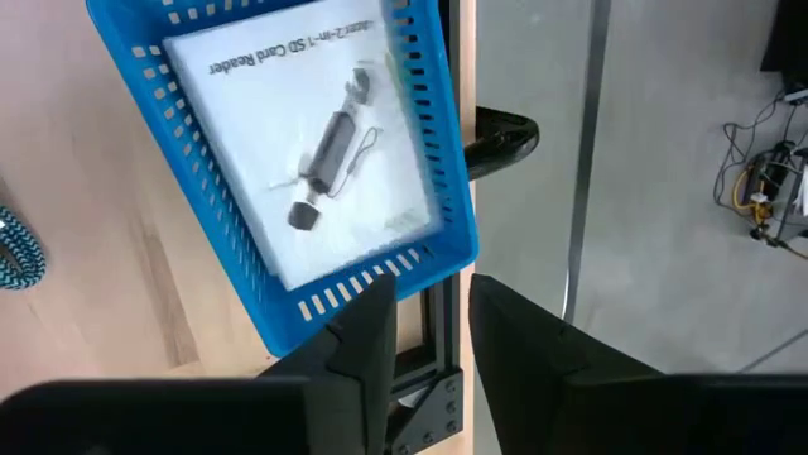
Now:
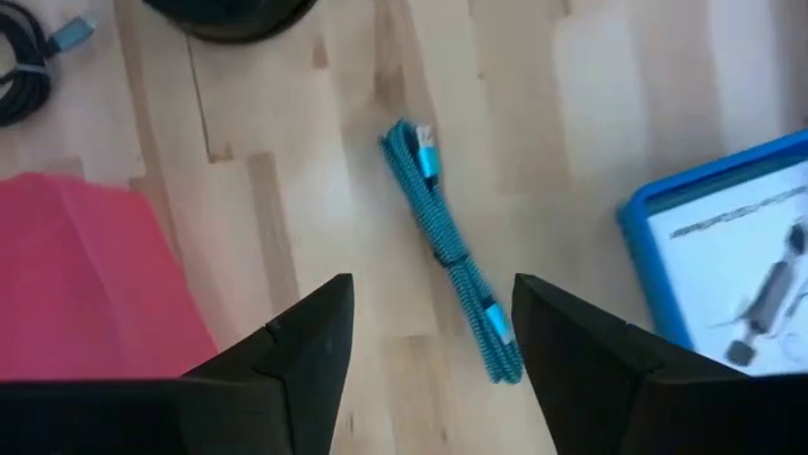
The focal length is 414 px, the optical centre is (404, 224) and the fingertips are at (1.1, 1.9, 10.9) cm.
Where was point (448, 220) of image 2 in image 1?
out of view
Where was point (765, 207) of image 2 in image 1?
[325, 43]
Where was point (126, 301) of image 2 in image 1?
out of view
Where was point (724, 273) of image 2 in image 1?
[277, 121]
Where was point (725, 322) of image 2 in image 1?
[286, 183]
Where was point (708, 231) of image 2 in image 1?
[260, 67]
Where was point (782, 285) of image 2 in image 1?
[343, 138]
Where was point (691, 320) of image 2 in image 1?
[248, 181]
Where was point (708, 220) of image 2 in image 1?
[259, 52]
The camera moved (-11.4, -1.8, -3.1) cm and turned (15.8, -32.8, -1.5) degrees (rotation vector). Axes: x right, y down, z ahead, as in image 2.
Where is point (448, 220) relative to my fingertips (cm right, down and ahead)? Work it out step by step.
Same point in image 1: out of view, so can't triangulate
Depth by eye ≈ 24.1 cm
Right of the camera = (x - centre x) × depth / focal length = (448 - 404) × 24.1 / 414 = 2.6 cm
Down from the camera = (y - centre y) × depth / focal length = (220 - 224) × 24.1 / 414 = -0.2 cm
Offset = (right, down, depth) - fingertips = (2.6, -0.2, 24.1) - (1.1, 1.9, 10.9) = (1.5, -2.1, 13.2) cm
Between the fingers? no
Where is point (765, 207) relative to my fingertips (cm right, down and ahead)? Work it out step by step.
Same point in image 1: (325, 43)
Lens distortion: small
With the camera's turn undone = (325, 43) rotated by (-15.8, 32.8, 1.5) degrees = (573, 164)
Shift in x = 573 - 765 = -192 px
Pixels from centre = 573 - 404 = 169 px
Depth = (focal length × move right - pixels from centre × move ahead) / shift = (414 × (-11.4) - 169 × (-3.1)) / (-192) = (-4719.6 - (-523.9)) / (-192) = -4195.7 / (-192) = 21.9 cm
Right of the camera ≈ 19.4 cm
Down from the camera ≈ -0.9 cm
Offset = (right, down, depth) - fingertips = (19.4, -0.9, 21.9) - (1.1, 1.9, 10.9) = (18.3, -2.8, 11.0) cm
Between the fingers? no
